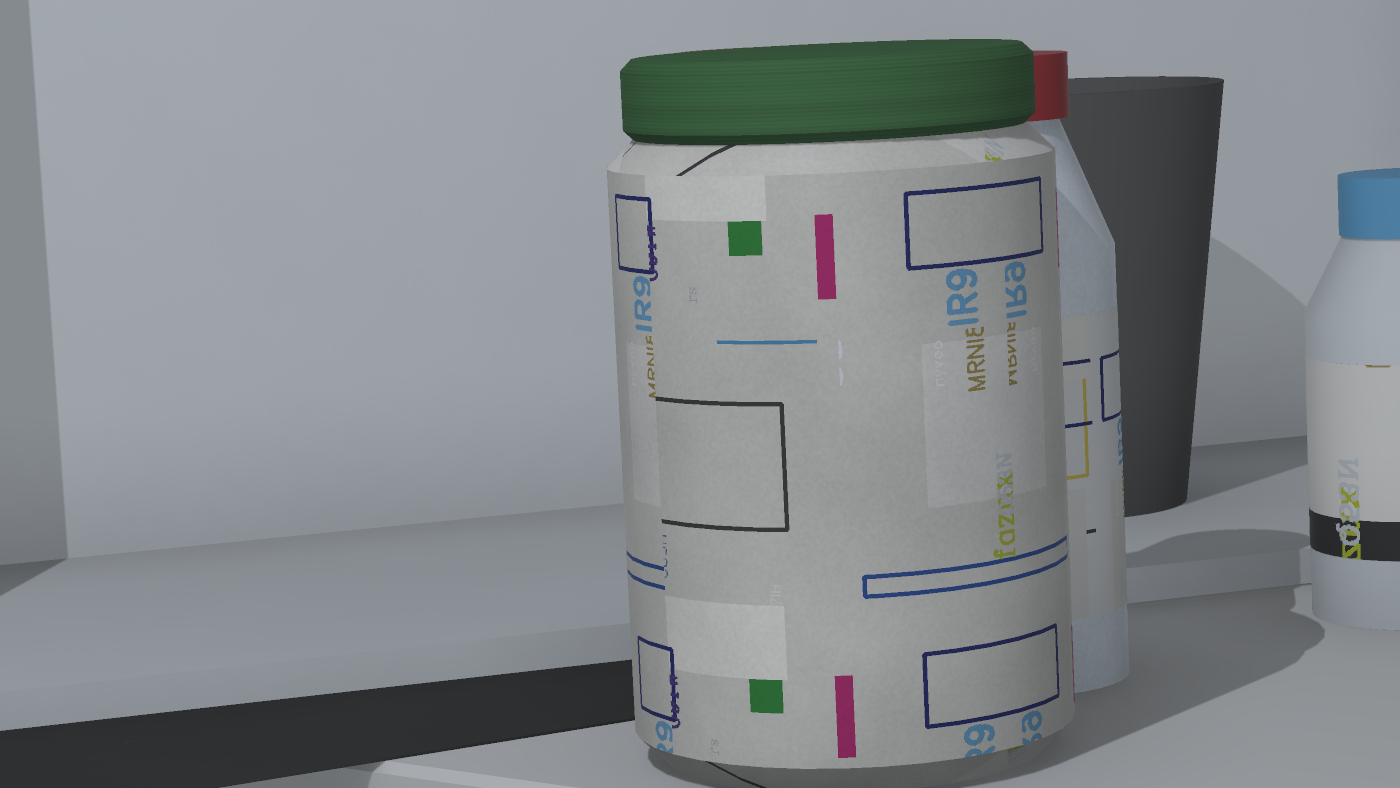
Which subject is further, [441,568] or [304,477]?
[304,477]

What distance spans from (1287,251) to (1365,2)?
0.072 m

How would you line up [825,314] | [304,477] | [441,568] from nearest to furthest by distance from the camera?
[825,314] → [441,568] → [304,477]

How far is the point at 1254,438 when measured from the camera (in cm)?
101.9

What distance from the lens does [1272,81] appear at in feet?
3.311

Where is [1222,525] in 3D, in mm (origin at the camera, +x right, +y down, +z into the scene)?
(125, 31, 885)

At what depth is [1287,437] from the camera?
1.022 meters

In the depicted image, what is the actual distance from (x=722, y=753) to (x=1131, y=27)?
0.378 metres

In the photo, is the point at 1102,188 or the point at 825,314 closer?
the point at 825,314

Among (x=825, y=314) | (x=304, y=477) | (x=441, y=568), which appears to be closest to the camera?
(x=825, y=314)

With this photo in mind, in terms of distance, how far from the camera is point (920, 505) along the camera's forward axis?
66.0 centimetres

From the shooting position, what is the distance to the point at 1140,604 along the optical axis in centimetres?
83.7

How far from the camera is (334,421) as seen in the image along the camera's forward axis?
936mm

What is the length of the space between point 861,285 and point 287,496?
0.314m

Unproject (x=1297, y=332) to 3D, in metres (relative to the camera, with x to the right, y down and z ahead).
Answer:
(0.165, -0.017, 1.020)

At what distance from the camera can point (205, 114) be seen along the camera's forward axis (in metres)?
0.917

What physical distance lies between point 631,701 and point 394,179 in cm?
22.2

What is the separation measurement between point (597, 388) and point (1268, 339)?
193 mm

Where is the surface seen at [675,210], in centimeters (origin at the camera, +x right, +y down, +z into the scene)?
(-0.4, -3.3, 66.3)

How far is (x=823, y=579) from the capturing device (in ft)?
2.167

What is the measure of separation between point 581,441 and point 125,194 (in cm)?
13.5

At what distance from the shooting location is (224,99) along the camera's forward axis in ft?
3.014
